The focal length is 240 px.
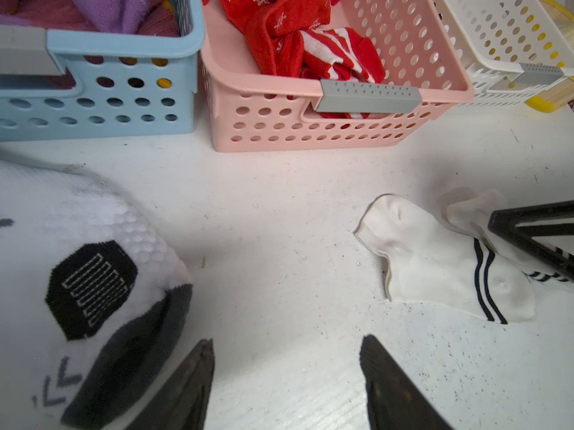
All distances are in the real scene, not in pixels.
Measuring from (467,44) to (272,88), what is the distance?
21.4 centimetres

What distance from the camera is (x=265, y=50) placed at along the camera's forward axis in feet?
0.65

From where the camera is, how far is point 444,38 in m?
0.21

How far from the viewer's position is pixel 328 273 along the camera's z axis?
0.647 feet

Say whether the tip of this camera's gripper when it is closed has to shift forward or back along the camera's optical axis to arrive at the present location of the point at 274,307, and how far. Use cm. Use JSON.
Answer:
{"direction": "forward", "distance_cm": 7.9}

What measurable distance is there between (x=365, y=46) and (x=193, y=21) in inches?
8.32

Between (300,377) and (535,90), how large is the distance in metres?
0.43

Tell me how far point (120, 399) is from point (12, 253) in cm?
9.5

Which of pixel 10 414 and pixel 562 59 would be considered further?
pixel 562 59

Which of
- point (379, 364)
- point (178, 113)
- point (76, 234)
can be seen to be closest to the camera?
point (379, 364)

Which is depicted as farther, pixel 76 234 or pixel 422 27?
pixel 422 27

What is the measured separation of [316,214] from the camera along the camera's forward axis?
0.21 meters

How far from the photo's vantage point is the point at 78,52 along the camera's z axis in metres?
0.10

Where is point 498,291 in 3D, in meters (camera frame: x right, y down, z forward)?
(0.213, 0.072, 0.248)

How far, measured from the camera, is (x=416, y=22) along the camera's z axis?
0.23 meters

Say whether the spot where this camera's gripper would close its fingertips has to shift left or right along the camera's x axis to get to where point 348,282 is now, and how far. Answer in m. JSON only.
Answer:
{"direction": "right", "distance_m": 0.051}

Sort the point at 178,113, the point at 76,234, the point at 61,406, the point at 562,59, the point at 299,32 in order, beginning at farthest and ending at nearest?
the point at 562,59 → the point at 299,32 → the point at 178,113 → the point at 76,234 → the point at 61,406

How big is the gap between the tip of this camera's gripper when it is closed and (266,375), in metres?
0.08

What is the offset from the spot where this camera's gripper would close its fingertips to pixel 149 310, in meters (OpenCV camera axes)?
(-0.071, -0.002, 0.030)

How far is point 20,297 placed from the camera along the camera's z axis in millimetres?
129

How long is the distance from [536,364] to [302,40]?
361 millimetres

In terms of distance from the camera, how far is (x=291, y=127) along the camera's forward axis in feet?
0.60

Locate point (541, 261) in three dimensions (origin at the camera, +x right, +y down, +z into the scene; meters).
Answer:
(0.168, 0.028, 0.161)

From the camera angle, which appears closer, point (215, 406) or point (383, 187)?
point (215, 406)

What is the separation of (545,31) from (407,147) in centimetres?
25.4

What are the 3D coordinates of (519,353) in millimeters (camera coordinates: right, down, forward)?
(219, 122, 232)

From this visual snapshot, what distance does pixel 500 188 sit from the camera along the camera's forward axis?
0.30 metres
